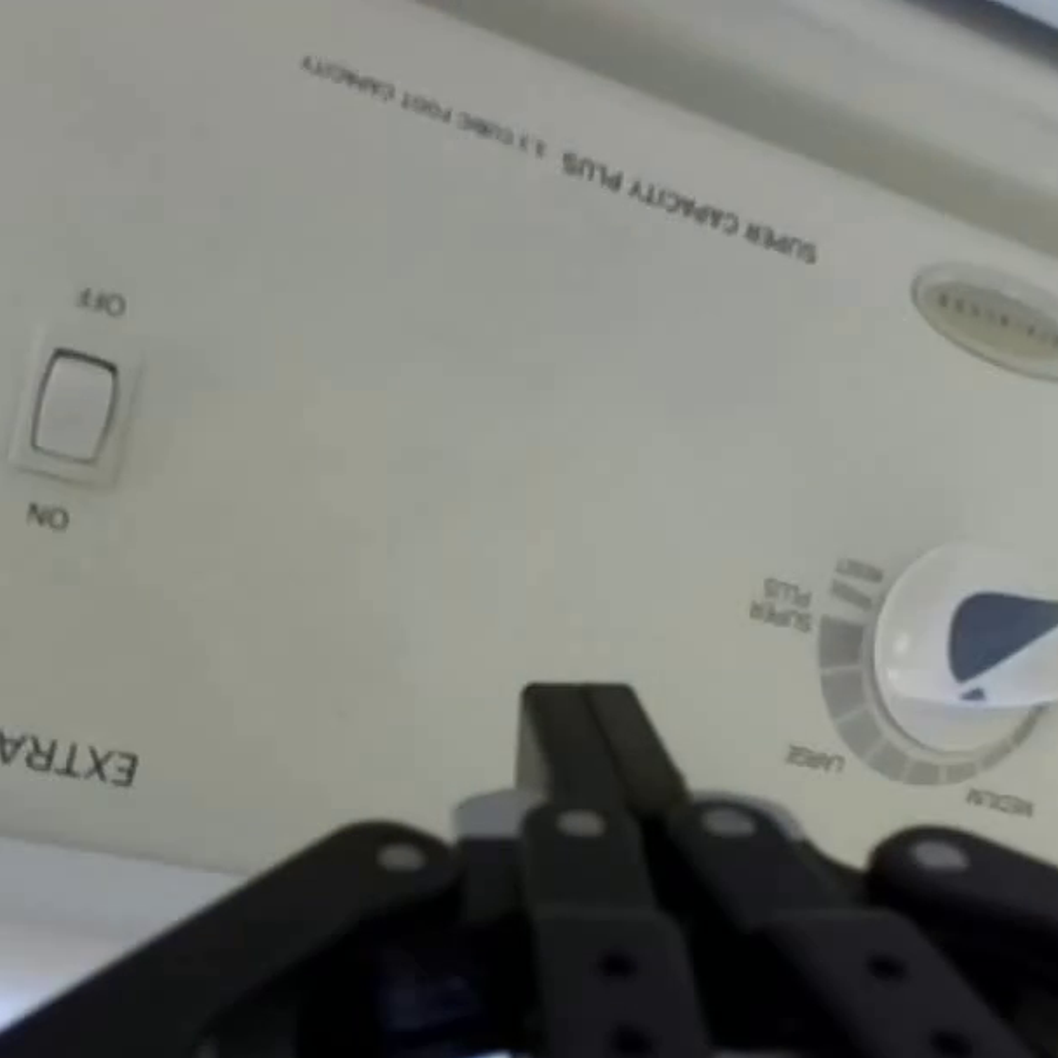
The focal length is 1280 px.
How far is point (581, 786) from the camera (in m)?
0.137
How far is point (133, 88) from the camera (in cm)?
19.1
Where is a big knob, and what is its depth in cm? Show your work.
Location: (994, 647)
Opposite edges: (926, 555), (1028, 715)
Size in the image = √((1028 − 926)² + (715 − 555)²) = 190 px
Real size ≈ 3.4 cm
Distance from the camera = focal length × real size ÷ size in the image = 1280 × 3.4 ÷ 190 = 22.9 cm
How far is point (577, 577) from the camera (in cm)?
21.5
